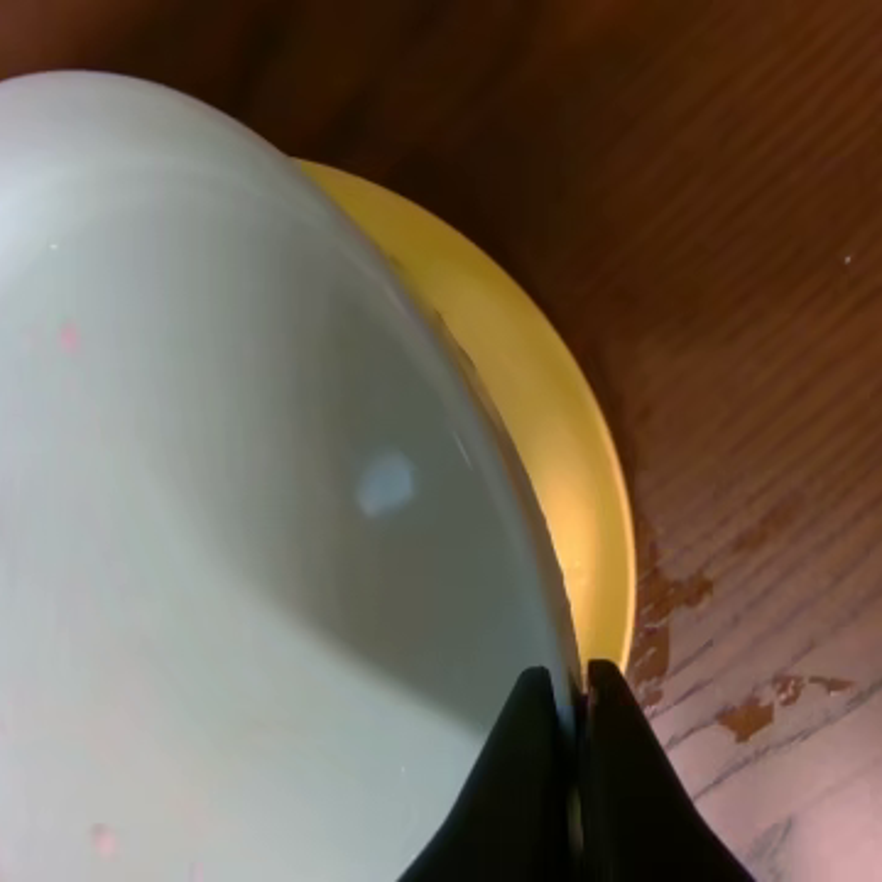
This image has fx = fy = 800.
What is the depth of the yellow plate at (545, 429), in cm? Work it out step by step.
Physical size ~ 11.1 cm
Edges: (400, 197), (636, 613)
Size in the image = sqrt((636 - 400)**2 + (613 - 197)**2) = 478 px
Depth = focal length * physical size / size in the image = 800 * 11.1 / 478 = 18.6 cm
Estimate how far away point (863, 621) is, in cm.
18.6
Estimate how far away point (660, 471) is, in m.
0.19
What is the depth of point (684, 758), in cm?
19.3
